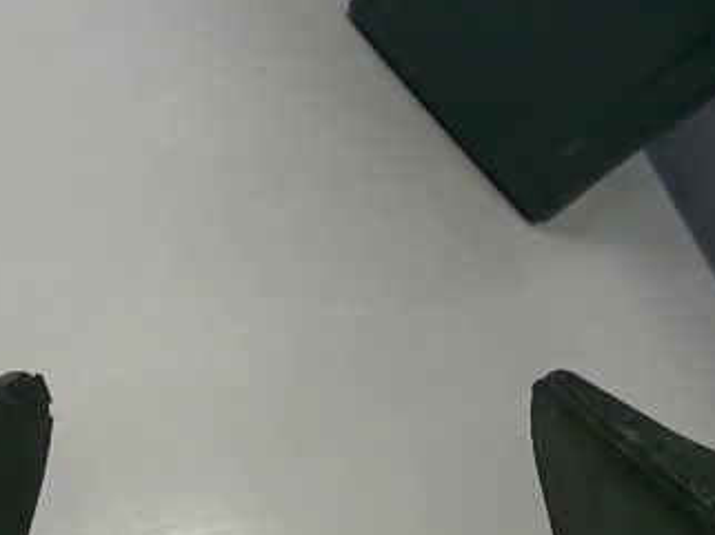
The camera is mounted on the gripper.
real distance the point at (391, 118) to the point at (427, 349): 21.6 centimeters.
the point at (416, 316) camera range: 61.1 centimeters.
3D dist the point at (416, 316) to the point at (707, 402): 30.1 centimeters.
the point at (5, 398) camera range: 12.9 centimeters.
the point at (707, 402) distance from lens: 74.6 centimeters.
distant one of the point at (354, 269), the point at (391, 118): The point at (391, 118).
